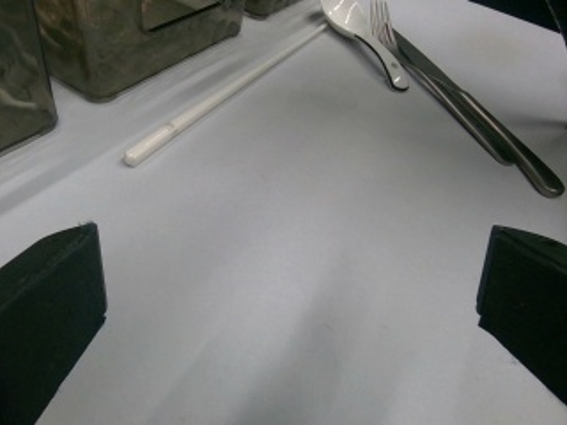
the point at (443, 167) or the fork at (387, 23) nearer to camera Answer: The point at (443, 167)
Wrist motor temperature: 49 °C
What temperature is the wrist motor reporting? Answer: The wrist motor is reporting 49 °C.
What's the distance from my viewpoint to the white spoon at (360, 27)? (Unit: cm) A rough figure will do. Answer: Approximately 34 cm
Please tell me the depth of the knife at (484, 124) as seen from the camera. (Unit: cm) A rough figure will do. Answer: Approximately 28 cm
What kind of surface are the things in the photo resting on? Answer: A smooth, pale grey-white surface
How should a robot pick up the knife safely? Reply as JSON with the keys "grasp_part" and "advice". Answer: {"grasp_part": "handle", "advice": "Grip the handle firmly, keep clear of the blade and avoid dragging the neighbouring item along."}
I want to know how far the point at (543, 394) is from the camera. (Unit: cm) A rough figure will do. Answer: Approximately 16 cm
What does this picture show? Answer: Two dark gripper fingers frame a pale surface with a spoon, a fork, a knife, a thin white stick and some translucent dark containers towards the back.
